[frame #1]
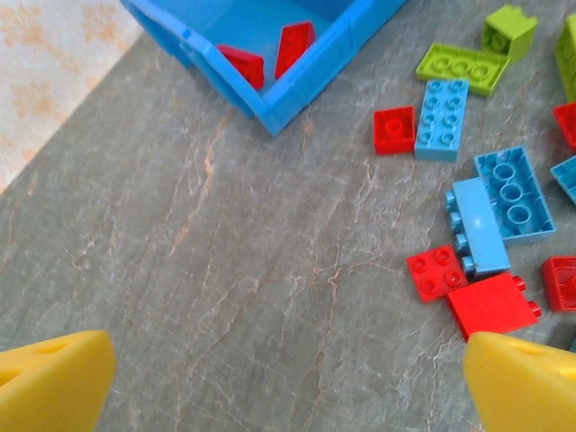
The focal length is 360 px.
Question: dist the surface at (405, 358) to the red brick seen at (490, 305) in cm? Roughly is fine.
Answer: Looks like 7 centimeters.

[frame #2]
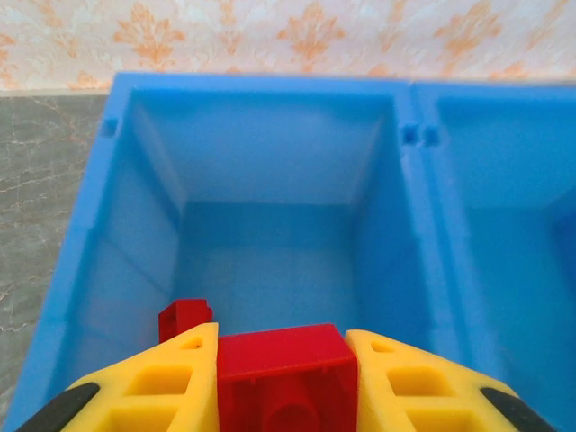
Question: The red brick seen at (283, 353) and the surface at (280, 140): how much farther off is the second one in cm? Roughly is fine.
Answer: 13 centimeters.

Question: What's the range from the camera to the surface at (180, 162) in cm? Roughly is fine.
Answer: The surface at (180, 162) sits about 23 centimeters away.

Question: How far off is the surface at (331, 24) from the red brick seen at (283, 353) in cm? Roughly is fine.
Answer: Roughly 31 centimeters.

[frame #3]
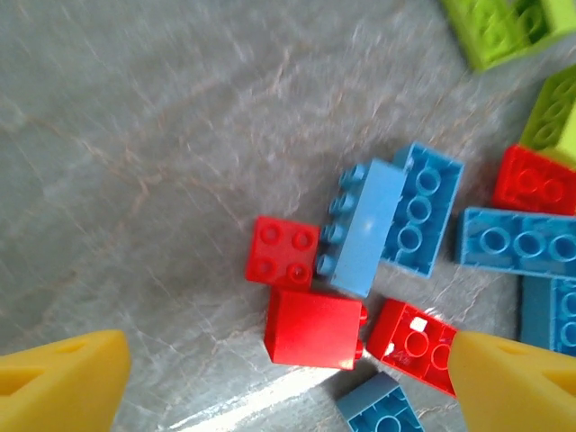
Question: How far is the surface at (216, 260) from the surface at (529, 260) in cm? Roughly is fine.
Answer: 16 centimeters or so.

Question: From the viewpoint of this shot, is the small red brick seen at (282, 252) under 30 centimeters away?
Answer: yes

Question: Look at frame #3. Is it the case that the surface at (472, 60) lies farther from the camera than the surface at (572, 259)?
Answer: yes

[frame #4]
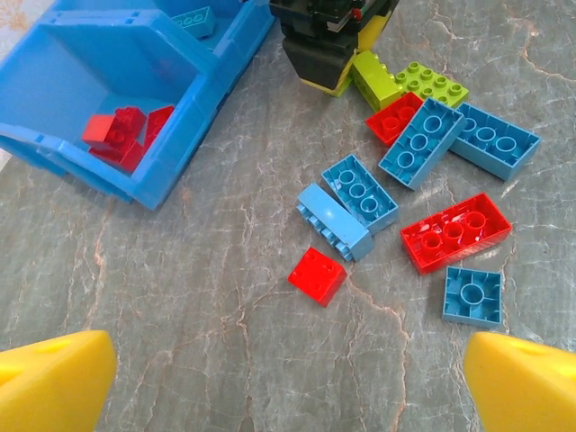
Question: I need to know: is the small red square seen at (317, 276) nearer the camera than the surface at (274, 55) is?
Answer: yes

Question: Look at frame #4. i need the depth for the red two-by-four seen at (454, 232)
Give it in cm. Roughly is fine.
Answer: The depth is 25 centimeters.

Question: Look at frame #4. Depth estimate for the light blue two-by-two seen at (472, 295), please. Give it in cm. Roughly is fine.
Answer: I'd say 23 centimeters.

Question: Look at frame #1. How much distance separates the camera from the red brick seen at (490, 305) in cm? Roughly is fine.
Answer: Maybe 21 centimeters.

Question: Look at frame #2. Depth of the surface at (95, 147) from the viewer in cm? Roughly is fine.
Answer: About 16 centimeters from the camera.

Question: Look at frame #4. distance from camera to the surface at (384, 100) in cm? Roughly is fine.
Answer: 30 centimeters, roughly.

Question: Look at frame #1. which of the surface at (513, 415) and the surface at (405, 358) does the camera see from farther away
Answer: That's the surface at (405, 358).

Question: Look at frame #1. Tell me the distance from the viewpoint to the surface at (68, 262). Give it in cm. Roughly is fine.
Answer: It's 40 centimeters away.

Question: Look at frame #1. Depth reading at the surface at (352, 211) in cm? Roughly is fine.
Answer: I'd estimate 30 centimeters.

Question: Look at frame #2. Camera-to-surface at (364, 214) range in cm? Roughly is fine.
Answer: Approximately 23 centimeters.

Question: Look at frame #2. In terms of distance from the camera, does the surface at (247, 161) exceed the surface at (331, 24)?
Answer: no

